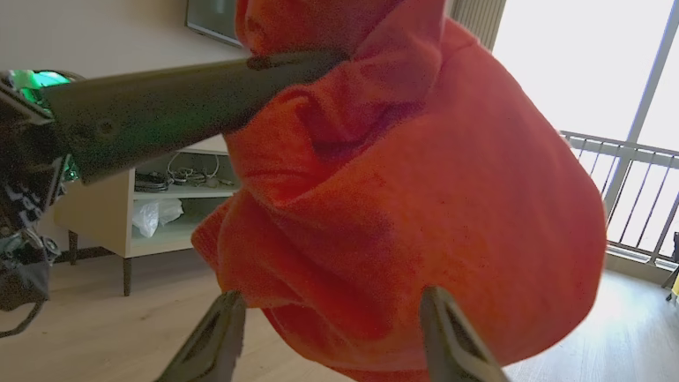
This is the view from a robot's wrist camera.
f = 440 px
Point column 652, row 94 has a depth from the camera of 316 centimetres.
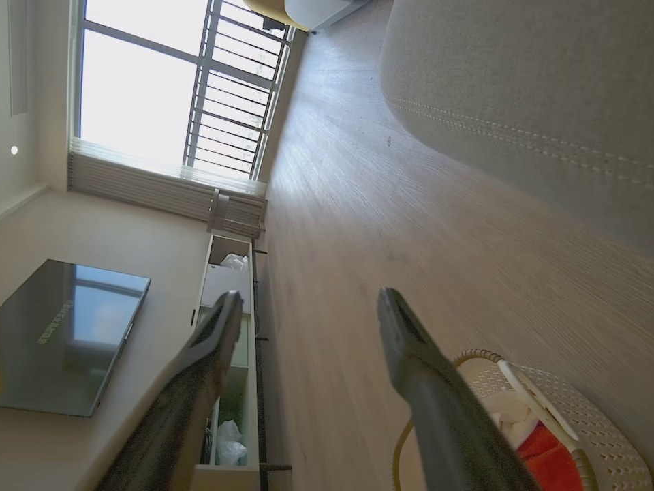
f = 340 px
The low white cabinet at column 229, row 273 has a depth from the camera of 237 centimetres.
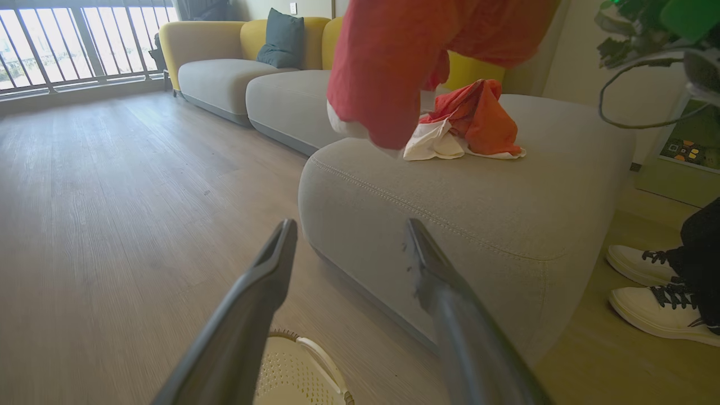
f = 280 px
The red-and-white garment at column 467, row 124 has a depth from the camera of 52 centimetres.
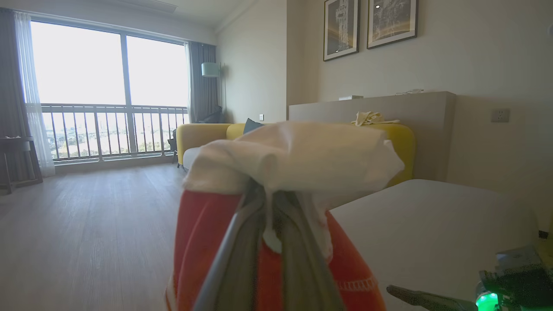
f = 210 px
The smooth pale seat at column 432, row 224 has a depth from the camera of 62 centimetres.
